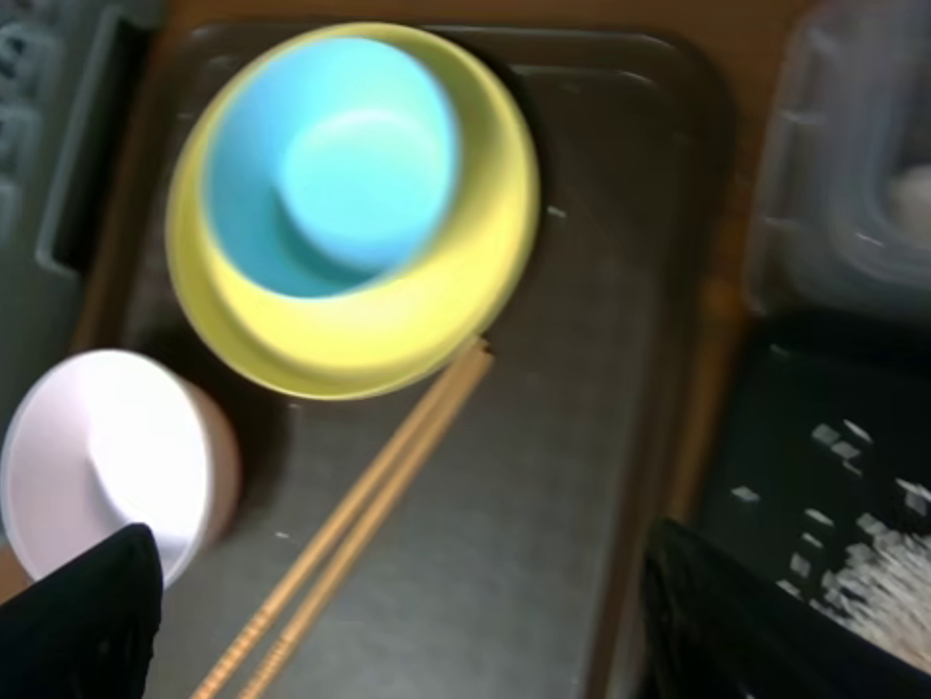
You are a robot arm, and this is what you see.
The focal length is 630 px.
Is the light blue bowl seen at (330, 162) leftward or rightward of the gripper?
left

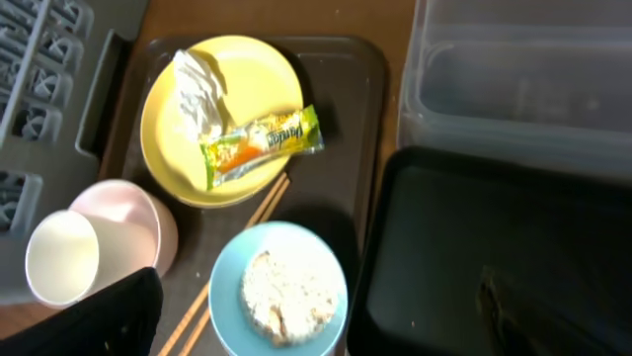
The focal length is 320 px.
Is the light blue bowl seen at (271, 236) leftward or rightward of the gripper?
left

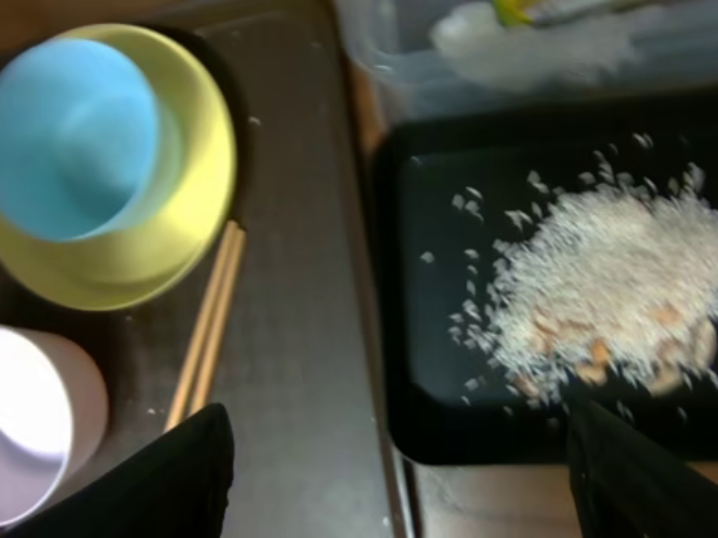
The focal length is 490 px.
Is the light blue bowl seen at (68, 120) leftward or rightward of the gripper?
left

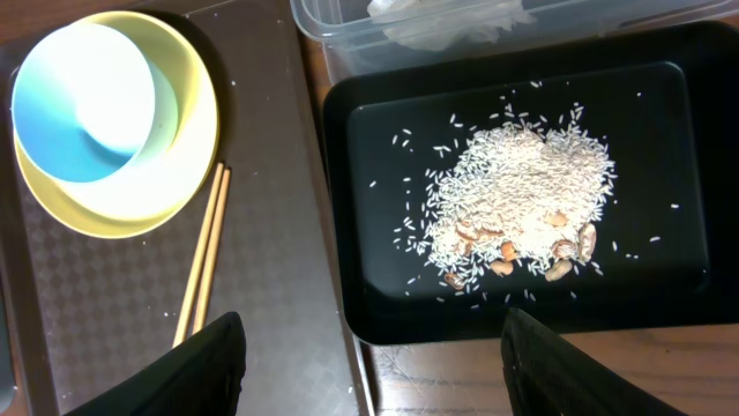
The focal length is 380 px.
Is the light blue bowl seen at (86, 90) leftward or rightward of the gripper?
left

